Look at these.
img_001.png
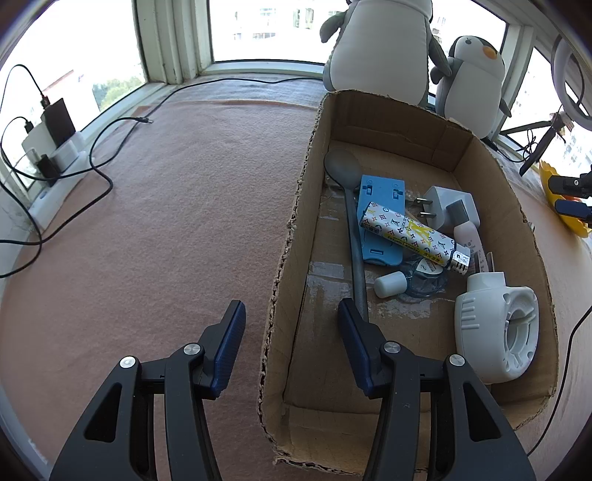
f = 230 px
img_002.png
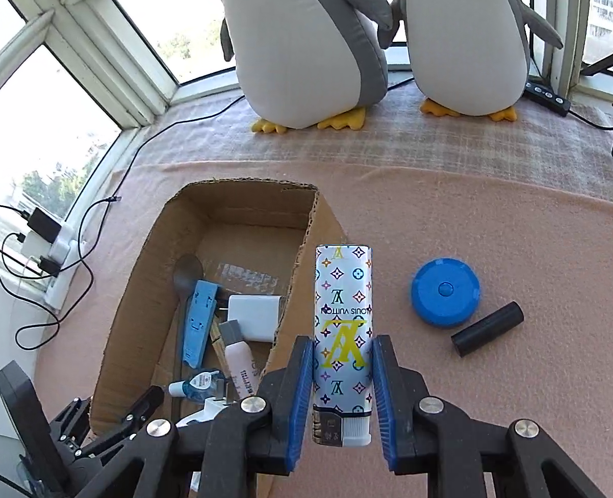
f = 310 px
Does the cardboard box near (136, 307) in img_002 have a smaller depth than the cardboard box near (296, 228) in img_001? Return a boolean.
false
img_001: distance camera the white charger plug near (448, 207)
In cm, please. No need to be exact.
~14 cm
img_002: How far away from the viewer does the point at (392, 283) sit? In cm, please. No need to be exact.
~23 cm
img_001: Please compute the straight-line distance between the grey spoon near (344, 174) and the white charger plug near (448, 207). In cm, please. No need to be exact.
~9 cm
